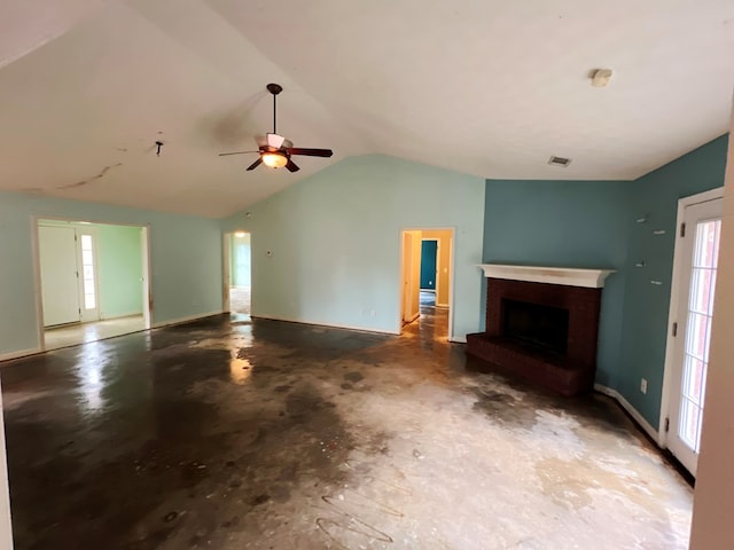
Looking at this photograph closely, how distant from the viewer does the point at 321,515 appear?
202 cm

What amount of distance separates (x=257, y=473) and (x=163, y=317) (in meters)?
5.44

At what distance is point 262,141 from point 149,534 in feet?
10.3

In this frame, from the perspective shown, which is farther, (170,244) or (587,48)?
(170,244)

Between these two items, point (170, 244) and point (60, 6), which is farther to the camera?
point (170, 244)

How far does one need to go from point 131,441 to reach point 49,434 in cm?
74

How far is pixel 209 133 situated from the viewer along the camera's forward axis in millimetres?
4168

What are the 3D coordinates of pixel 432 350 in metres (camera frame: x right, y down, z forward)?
(1.04, 1.19, 5.28)

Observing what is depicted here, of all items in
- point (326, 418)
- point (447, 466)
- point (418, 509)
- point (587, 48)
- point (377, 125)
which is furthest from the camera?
point (377, 125)

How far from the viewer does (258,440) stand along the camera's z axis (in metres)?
2.77

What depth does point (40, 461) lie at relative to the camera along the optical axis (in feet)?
8.14

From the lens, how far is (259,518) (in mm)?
1991

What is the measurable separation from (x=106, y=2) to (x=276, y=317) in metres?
5.82

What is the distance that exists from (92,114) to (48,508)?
10.8ft

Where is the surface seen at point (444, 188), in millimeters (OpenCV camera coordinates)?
(1291, -1444, 5578)

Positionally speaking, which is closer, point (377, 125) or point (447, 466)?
point (447, 466)

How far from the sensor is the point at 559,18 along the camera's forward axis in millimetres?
1604

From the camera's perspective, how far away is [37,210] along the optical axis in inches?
187

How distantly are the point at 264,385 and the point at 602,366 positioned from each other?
396cm

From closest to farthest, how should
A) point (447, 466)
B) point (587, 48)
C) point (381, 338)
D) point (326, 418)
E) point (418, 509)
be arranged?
point (587, 48)
point (418, 509)
point (447, 466)
point (326, 418)
point (381, 338)

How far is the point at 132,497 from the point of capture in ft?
7.02

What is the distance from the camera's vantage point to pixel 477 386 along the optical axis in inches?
153

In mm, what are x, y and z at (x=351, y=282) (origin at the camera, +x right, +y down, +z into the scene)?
(-301, 145, 6496)
